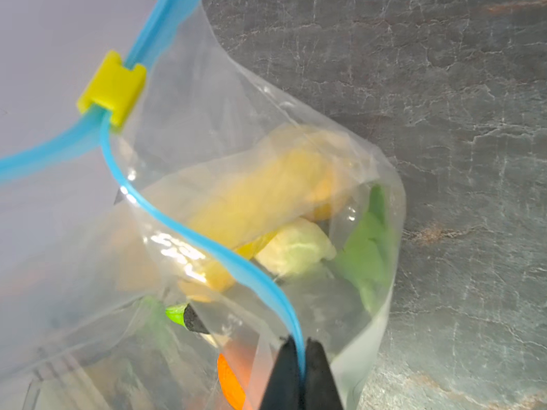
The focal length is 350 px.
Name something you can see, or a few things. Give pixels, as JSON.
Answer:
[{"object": "zipper", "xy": [172, 230]}]

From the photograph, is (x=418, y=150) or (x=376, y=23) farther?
(x=376, y=23)

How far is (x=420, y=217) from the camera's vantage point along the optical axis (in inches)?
10.64

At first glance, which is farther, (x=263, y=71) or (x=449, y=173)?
(x=263, y=71)

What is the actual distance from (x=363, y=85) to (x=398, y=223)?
0.392 feet

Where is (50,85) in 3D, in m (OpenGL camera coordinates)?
(-0.295, 0.151, -0.473)

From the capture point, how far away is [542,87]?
22.2 centimetres

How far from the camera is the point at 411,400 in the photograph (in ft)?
0.897

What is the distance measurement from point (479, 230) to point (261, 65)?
0.263 meters

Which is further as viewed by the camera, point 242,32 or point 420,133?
point 242,32

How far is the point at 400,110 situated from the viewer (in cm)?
28.1

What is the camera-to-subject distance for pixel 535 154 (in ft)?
0.739

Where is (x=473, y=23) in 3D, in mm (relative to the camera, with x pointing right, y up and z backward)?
(156, 133, -248)

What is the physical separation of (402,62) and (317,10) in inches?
4.30

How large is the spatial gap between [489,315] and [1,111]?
0.560 m

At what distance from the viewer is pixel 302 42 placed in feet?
1.124

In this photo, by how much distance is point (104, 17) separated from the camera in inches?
19.08

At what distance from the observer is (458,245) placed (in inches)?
10.00
